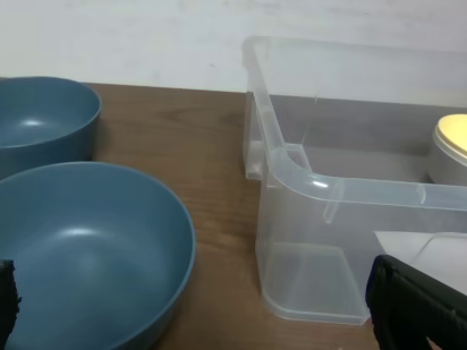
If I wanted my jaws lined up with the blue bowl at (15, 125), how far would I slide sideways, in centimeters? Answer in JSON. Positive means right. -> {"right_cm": -21.4}
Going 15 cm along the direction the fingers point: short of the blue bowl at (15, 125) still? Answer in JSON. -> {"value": true}
